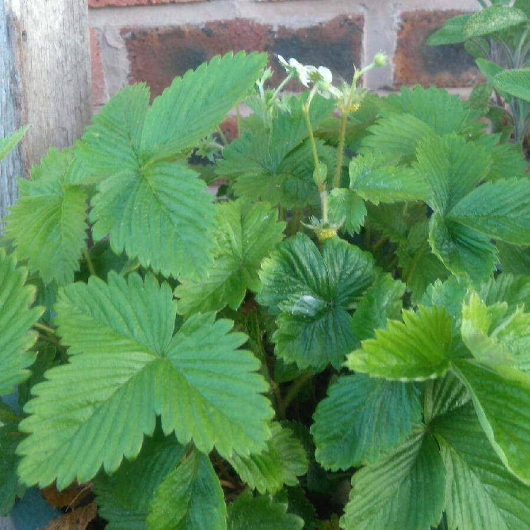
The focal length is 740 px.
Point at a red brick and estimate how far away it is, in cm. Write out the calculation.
Position in the image: (238, 36)
Edge pixels: (128, 53), (360, 41)
Apparent size = sqrt((360 - 128)**2 + (53 - 41)**2) = 232 px
True size ~ 23.0 cm
Distance from the camera = focal length * true size / apparent size = 740 * 23.0 / 232 = 73.4 cm
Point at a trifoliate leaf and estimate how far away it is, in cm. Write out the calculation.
Position in the image: (139, 382)
Edge pixels: (26, 405), (257, 361)
Apparent size = sqrt((257 - 26)**2 + (405 - 361)**2) = 235 px
True size ~ 11.7 cm
Distance from the camera = focal length * true size / apparent size = 740 * 11.7 / 235 = 36.8 cm
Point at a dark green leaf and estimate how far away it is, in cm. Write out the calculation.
Position in the image: (363, 420)
Edge pixels: (316, 451), (416, 389)
Apparent size = sqrt((416 - 316)**2 + (451 - 389)**2) = 118 px
True size ~ 6.0 cm
Distance from the camera = focal length * true size / apparent size = 740 * 6.0 / 118 = 37.6 cm
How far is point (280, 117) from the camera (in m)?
0.495
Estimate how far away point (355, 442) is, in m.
0.371
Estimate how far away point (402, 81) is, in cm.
75.9
